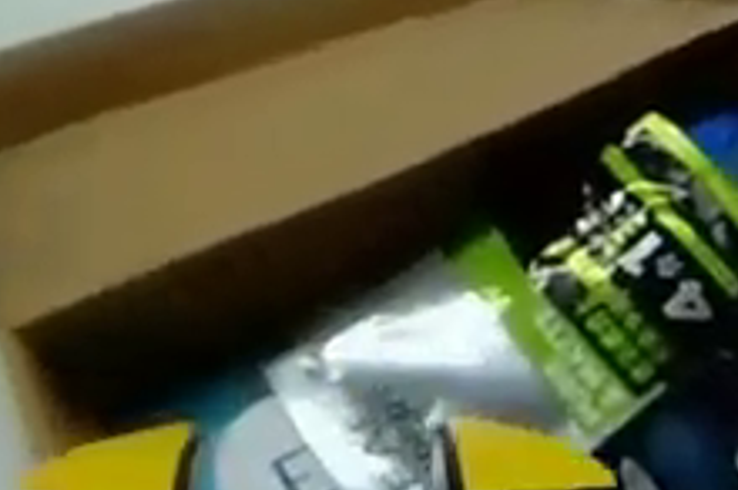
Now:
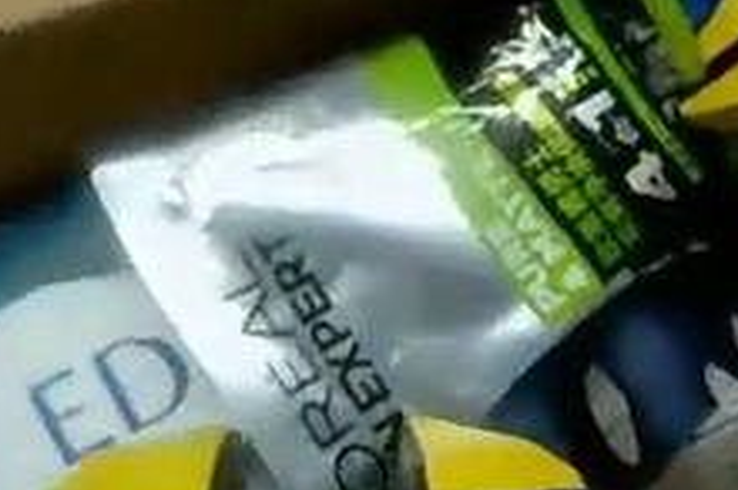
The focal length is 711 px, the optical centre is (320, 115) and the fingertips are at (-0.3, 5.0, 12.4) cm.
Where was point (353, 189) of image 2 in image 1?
[443, 346]
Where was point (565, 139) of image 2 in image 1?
[610, 286]
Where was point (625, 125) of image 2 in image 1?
[669, 261]
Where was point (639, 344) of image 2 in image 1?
[670, 439]
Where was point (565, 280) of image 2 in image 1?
[603, 399]
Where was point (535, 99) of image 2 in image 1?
[587, 256]
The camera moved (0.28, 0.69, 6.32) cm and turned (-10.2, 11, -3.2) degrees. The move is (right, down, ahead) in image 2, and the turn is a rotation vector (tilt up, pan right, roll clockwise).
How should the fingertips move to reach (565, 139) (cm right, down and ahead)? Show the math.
Match in image 1: (610, 286)
Lens distortion: too large to triangulate
Estimated depth ≈ 15.8 cm
Right of the camera ≈ 5.7 cm
Down from the camera ≈ 0.5 cm
Offset = (right, down, depth) - fingertips = (5.7, 0.5, 15.8) - (-0.3, 5.0, 12.4) = (6.0, -4.5, 3.4) cm
If I closed now, would that point be between the fingertips? no
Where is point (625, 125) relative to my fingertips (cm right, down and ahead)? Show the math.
Match in image 1: (669, 261)
Lens distortion: too large to triangulate
Estimated depth ≈ 16.2 cm
Right of the camera ≈ 7.4 cm
Down from the camera ≈ 0.2 cm
Offset = (right, down, depth) - fingertips = (7.4, 0.2, 16.2) - (-0.3, 5.0, 12.4) = (7.7, -4.8, 3.8) cm
If I closed now, would that point be between the fingertips? no
